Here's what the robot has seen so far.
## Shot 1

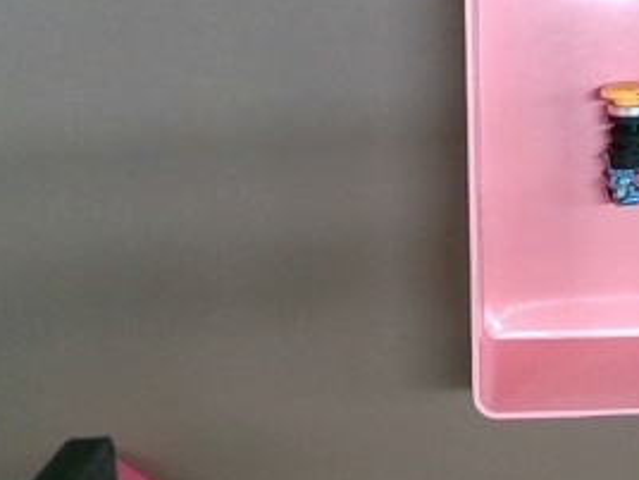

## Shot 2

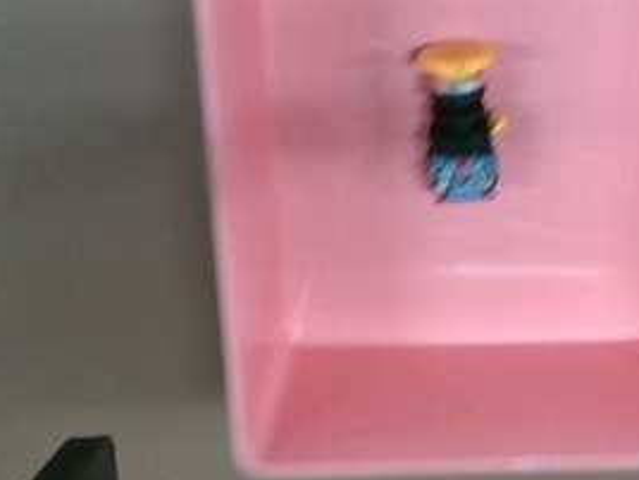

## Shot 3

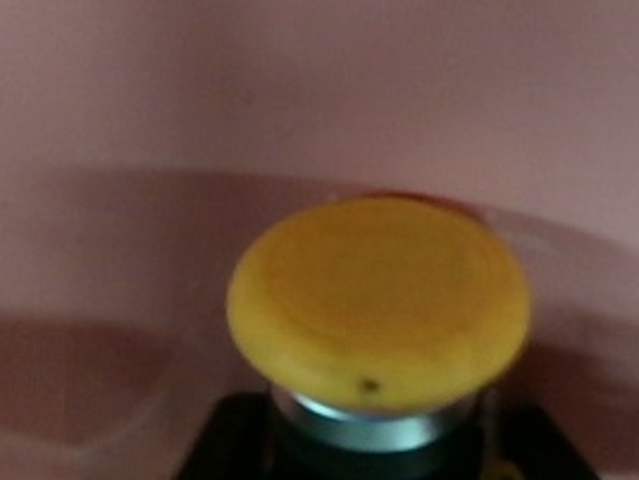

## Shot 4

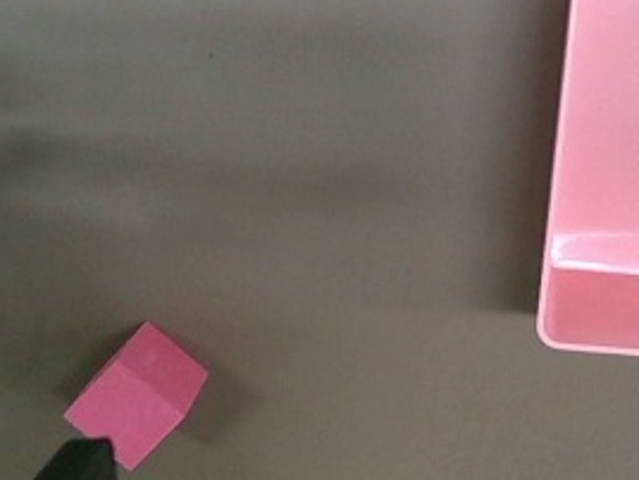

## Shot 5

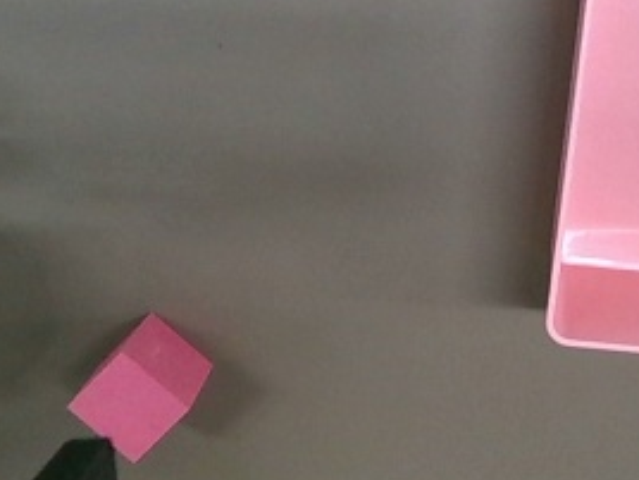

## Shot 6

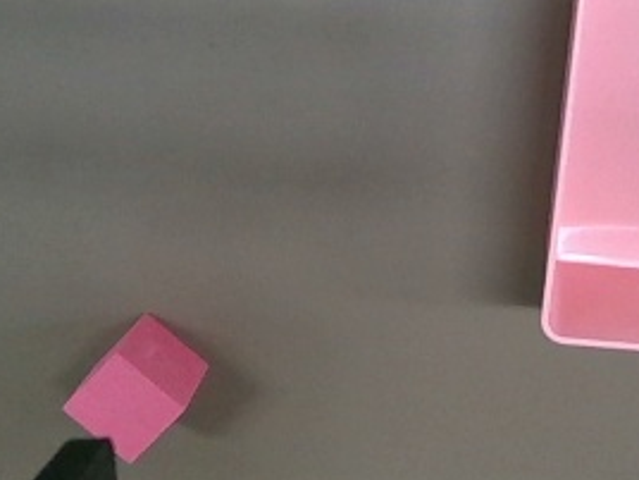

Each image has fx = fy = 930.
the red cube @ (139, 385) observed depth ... 645mm.
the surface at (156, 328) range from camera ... 689mm.
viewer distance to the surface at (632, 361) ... 649mm.
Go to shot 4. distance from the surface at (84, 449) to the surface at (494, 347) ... 539mm.
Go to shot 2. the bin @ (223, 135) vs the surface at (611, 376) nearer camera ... The bin @ (223, 135).
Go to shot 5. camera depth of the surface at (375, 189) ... 636mm.
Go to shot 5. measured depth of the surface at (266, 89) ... 623mm.
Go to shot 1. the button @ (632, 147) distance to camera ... 578mm.
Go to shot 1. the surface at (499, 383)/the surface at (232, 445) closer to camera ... The surface at (499, 383).
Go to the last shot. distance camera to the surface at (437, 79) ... 597mm.
